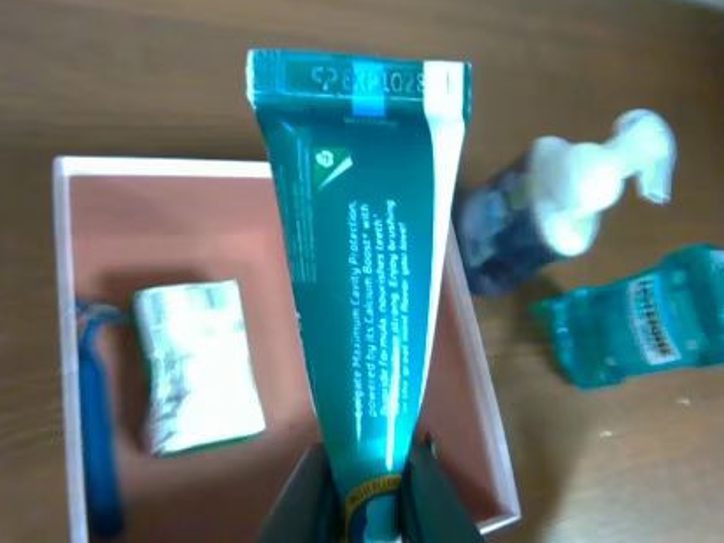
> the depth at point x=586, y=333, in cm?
42.0 cm
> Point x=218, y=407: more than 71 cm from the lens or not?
no
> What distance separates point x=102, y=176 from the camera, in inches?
9.8 in
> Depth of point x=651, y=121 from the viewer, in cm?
29.7 cm
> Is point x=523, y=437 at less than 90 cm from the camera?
yes
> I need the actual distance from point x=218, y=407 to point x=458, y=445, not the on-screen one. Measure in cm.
13.2 cm
